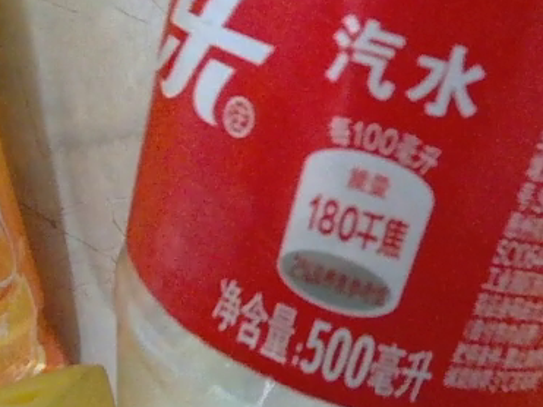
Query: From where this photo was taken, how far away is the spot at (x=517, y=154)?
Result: Approximately 40 mm
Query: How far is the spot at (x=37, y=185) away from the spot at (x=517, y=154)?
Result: Approximately 130 mm
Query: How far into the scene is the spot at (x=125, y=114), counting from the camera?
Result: Approximately 130 mm
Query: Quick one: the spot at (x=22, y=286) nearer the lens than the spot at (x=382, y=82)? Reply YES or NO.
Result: NO
